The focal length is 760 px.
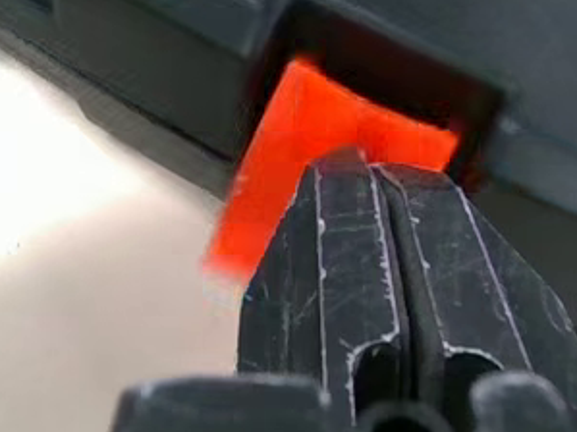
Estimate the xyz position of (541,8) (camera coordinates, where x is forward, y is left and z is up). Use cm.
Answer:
(11.6, -3.9, 3.2)

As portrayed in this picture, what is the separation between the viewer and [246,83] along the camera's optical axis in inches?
4.61

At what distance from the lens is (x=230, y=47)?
11.3 centimetres

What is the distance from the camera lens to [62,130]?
0.556 feet

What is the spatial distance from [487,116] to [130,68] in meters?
0.061

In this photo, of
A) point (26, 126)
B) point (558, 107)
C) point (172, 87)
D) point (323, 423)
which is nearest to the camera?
point (323, 423)

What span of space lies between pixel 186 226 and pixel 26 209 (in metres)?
0.033

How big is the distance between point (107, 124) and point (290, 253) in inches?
3.78

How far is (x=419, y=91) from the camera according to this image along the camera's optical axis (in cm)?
11.3

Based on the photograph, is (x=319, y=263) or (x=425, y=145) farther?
(x=425, y=145)

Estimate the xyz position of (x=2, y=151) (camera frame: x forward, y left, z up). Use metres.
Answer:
(0.166, 0.061, 0.014)

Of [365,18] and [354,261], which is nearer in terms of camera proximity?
[354,261]

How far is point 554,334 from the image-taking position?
66mm

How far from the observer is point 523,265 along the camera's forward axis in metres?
0.074

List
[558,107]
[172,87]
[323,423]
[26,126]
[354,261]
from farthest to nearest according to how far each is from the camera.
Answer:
[26,126] → [172,87] → [558,107] → [354,261] → [323,423]

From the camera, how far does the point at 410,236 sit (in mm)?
76

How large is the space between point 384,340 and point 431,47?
0.058 meters

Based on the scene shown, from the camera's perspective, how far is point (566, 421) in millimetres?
51

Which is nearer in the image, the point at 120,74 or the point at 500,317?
the point at 500,317

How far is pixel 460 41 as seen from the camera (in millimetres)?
111

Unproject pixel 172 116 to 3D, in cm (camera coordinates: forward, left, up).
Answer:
(13.7, 2.0, 1.8)
